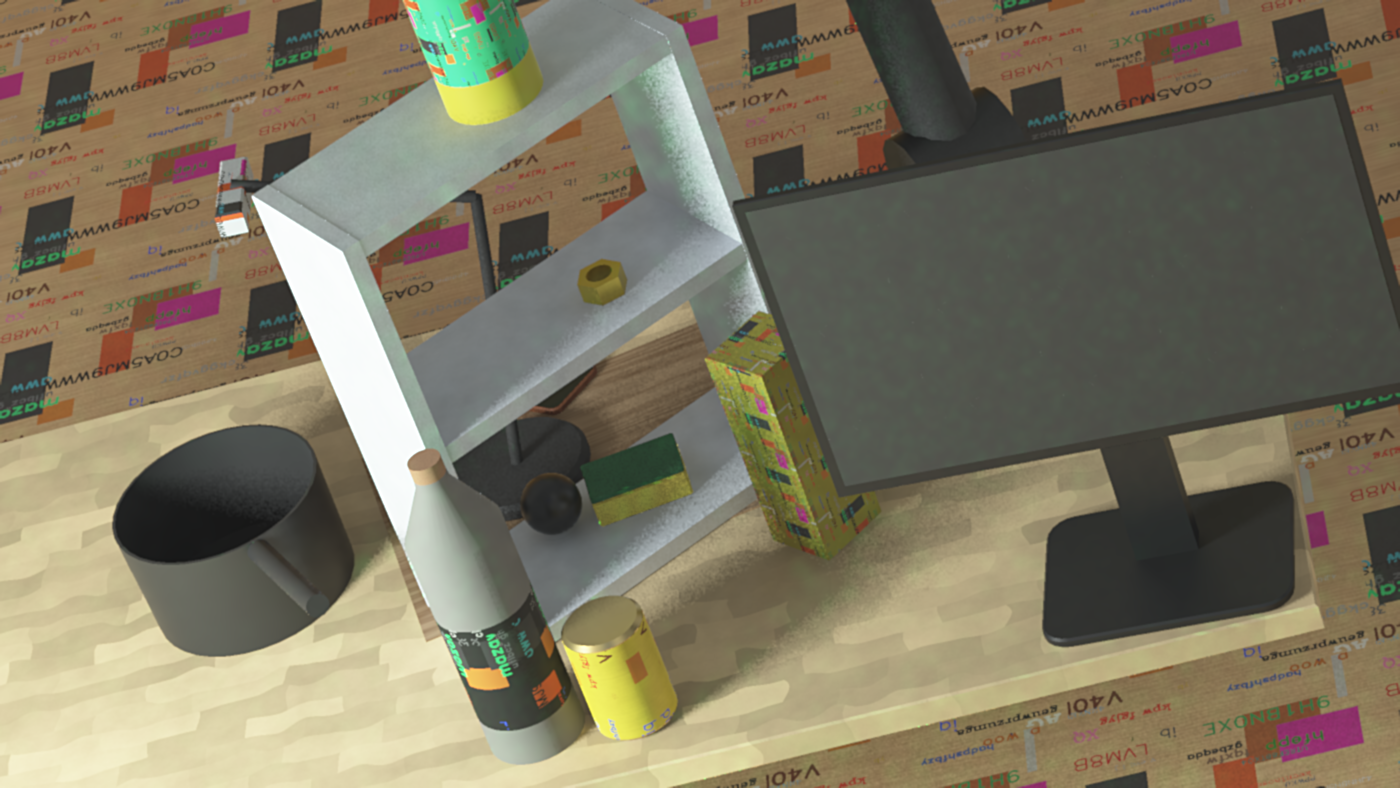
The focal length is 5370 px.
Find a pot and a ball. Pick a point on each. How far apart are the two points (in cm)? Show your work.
Pot: at (234, 540), depth ≈ 506.9 cm
Ball: at (551, 503), depth ≈ 485.7 cm
Difference across the image ≈ 30.8 cm
Depth difference = 506.9 − 485.7 = 21.2 cm
Total distance = √(difference across the image² + depth difference²) = √(30.8² + 21.2²) = 37.4 cm
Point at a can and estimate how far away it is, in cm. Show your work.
Pixel: (619, 667)
Opposite edges: (592, 600), (646, 736)
Apparent span = √((646 − 592)² + (736 − 600)²) = 146 px
True span ≈ 12.7 cm
Depth = focal length × true span / apparent span = 5370 × 12.7 / 146 = 467.1 cm
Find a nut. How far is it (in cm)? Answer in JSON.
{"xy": [602, 282], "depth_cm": 474.3}
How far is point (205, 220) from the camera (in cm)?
675.3
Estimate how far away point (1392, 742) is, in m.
5.306
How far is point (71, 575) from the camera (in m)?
5.112
